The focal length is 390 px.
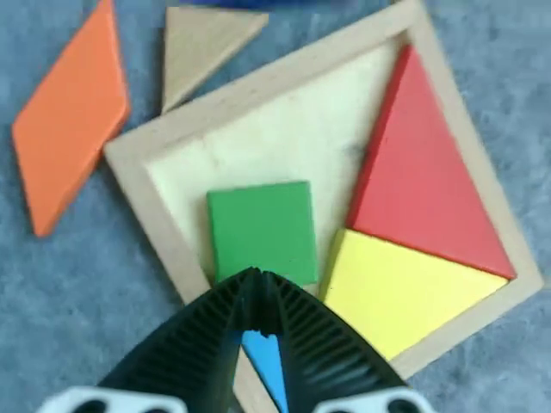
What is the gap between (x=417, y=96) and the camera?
0.14m

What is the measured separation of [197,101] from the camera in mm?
129

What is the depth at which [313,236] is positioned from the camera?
0.14m

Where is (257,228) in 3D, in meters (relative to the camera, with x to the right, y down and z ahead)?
(-0.009, 0.007, 0.131)

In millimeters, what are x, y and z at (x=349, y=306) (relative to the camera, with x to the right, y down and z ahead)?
(23, 35, 137)

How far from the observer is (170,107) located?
0.419 feet

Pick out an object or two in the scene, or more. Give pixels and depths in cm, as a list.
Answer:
- square wooden tray [259,82]: 13.2 cm
- tan triangle [203,39]: 12.9 cm
- orange parallelogram [72,128]: 12.3 cm
- yellow triangle [405,296]: 14.1 cm
- green square [263,228]: 13.1 cm
- red triangle [421,194]: 14.2 cm

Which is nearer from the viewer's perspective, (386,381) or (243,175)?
(386,381)

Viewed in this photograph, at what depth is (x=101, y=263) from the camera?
0.435 ft

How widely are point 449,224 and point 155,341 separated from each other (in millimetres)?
109

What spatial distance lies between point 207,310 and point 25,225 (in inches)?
2.91

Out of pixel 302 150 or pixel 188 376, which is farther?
pixel 302 150

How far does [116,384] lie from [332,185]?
0.10m

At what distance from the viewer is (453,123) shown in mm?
145

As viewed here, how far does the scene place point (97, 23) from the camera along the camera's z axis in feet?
0.40

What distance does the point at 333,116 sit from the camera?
14.4 cm

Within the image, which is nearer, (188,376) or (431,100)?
(188,376)
